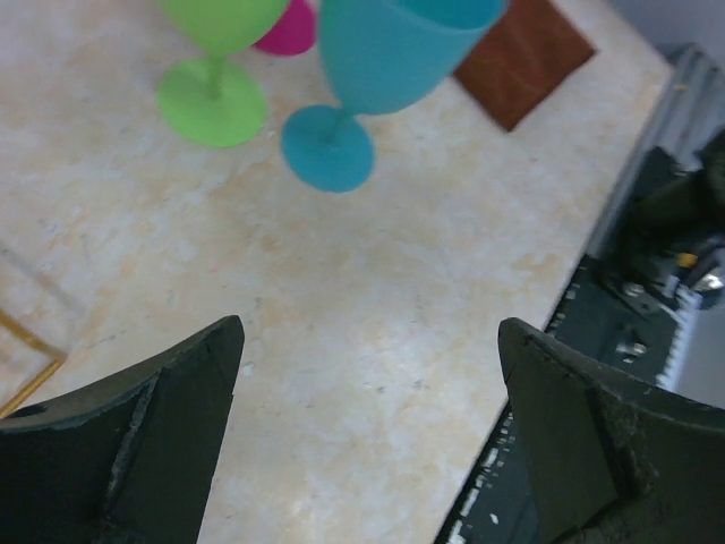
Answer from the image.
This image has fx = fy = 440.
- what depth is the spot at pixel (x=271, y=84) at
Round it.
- 34 centimeters
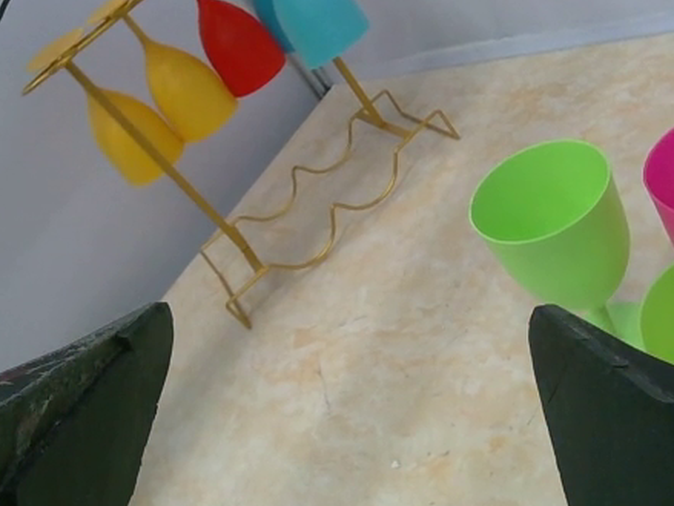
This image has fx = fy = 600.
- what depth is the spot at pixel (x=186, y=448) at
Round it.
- 63 centimeters
